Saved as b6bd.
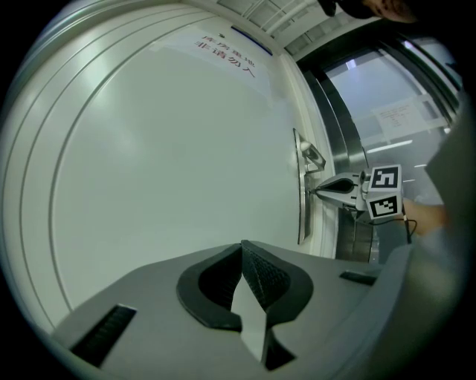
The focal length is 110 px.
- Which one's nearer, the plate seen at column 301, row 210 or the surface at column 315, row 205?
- The plate seen at column 301, row 210.
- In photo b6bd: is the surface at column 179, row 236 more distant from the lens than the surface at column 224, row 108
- Nope
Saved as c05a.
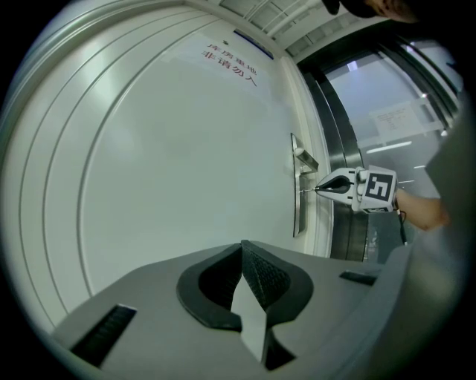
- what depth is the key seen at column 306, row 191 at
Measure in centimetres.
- 34.1 centimetres.
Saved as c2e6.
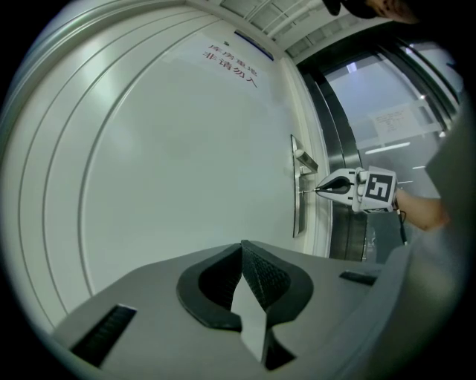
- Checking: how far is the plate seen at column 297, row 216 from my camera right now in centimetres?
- Around 30.7 centimetres.
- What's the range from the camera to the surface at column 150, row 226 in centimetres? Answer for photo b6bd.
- It's about 9.7 centimetres away.
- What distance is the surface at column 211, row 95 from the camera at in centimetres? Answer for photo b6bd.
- About 15.6 centimetres from the camera.
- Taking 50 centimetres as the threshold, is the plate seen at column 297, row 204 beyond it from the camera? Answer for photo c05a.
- Nope
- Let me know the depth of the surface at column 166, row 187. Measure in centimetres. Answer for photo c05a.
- Somewhere near 13.4 centimetres.
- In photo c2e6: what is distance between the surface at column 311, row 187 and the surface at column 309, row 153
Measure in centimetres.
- approx 13.4 centimetres
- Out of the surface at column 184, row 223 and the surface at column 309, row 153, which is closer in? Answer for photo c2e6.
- The surface at column 184, row 223, it seems.
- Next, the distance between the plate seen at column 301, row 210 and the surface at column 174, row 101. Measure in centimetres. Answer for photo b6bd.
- approx 34.5 centimetres
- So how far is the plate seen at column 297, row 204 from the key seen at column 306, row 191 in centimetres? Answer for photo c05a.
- About 7.4 centimetres.
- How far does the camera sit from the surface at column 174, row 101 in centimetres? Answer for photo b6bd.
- That's 12.0 centimetres.
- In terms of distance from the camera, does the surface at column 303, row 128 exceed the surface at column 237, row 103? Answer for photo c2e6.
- Yep
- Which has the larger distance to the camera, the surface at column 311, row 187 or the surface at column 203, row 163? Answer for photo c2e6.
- The surface at column 311, row 187 is further away.
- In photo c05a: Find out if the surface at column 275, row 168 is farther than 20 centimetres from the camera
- Yep
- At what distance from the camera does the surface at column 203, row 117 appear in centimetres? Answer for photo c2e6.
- 17.3 centimetres from the camera.
